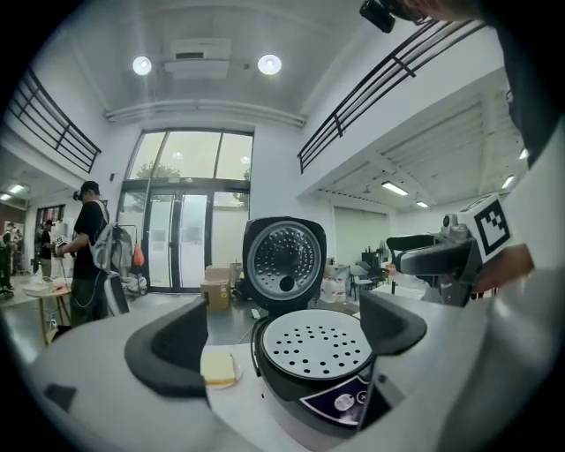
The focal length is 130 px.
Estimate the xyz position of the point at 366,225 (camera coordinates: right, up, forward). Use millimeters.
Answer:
(2954, 110, 4383)

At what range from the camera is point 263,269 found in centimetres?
35.5

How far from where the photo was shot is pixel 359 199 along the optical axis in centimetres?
420.2

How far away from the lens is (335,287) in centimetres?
251.8

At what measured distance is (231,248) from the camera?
2974 mm

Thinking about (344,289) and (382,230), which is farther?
(382,230)

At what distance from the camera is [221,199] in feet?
9.906

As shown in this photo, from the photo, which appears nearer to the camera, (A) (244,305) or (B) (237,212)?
(A) (244,305)

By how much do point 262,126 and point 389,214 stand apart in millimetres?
5853

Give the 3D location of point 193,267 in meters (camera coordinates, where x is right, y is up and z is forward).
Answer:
(-2.089, -0.901, 2.623)

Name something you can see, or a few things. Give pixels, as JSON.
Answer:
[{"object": "tray", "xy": [315, 340]}]

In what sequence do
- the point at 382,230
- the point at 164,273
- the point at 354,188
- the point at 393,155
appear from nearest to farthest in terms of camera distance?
1. the point at 393,155
2. the point at 164,273
3. the point at 354,188
4. the point at 382,230

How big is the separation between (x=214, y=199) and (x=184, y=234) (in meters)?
1.063

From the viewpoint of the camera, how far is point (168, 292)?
7.497 feet

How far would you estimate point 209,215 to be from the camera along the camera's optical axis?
2.880 m

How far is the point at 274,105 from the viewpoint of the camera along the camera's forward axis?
3.082 metres

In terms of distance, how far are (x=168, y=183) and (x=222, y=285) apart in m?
2.738

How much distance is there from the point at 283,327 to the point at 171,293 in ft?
11.593
